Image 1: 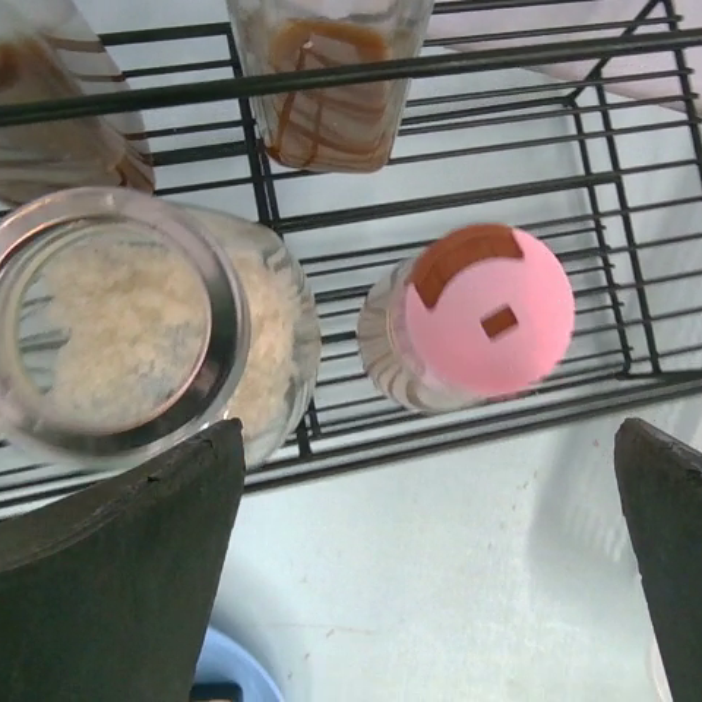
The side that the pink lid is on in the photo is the right.
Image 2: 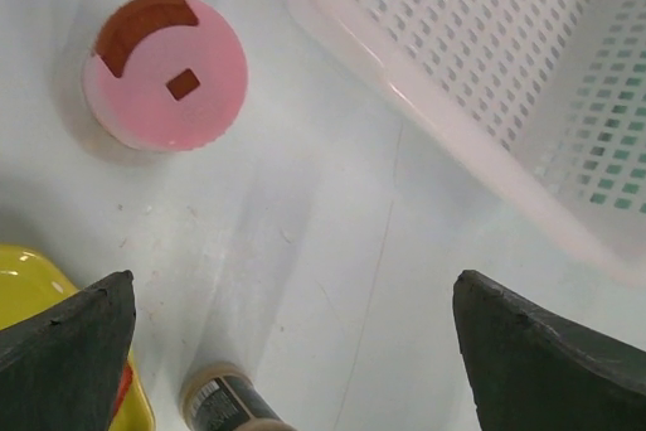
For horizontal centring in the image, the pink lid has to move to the right.
